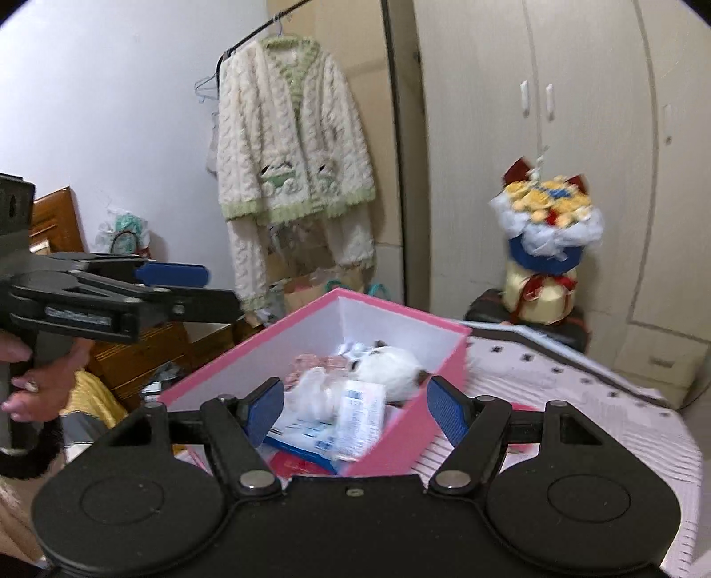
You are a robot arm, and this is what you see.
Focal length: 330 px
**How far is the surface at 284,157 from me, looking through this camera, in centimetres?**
94.4 centimetres.

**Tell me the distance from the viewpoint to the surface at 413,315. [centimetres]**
39.7 centimetres.

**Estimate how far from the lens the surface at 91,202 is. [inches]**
40.1 inches.

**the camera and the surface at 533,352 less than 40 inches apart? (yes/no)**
Yes.

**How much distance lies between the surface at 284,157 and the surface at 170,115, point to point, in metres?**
0.736 metres.

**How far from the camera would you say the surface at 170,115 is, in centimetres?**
112.2 centimetres.

